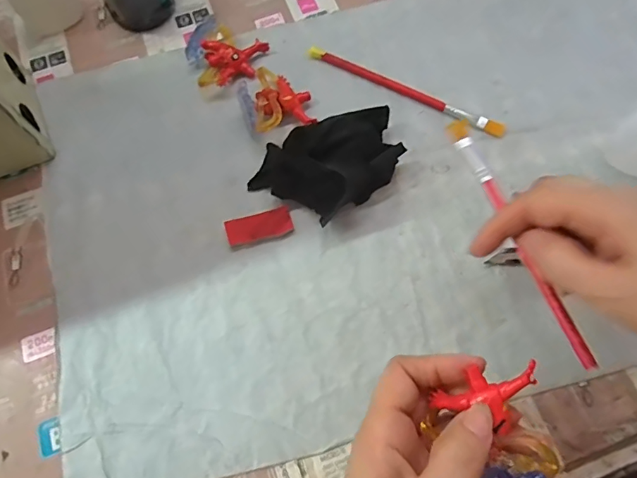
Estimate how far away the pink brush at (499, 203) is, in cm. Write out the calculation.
Opposite edges: (453, 121), (589, 369)
True size across the line of sight ≈ 15.2 cm
Size in pixels = √((589 − 453)² + (369 − 121)²) = 283 px
Focal length ≈ 470 px
Depth = focal length × true size / size in pixels = 470 × 15.2 / 283 = 25.2 cm
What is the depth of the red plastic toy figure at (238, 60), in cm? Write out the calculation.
Opposite edges: (202, 48), (269, 46)
True size across the line of sight ≈ 5.1 cm
Size in pixels = √((269 − 202)² + (48 − 46)²) = 67 px
Depth = focal length × true size / size in pixels = 470 × 5.1 / 67 = 35.8 cm
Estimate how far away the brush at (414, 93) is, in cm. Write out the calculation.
Opposite edges: (307, 51), (505, 132)
True size across the line of sight ≈ 15.7 cm
Size in pixels = √((505 − 307)² + (132 − 51)²) = 214 px
Depth = focal length × true size / size in pixels = 470 × 15.7 / 214 = 34.5 cm
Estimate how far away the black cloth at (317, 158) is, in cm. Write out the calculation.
Opposite edges: (247, 191), (389, 108)
True size across the line of sight ≈ 10.9 cm
Size in pixels = √((389 − 247)² + (191 − 108)²) = 164 px
Depth = focal length × true size / size in pixels = 470 × 10.9 / 164 = 31.2 cm
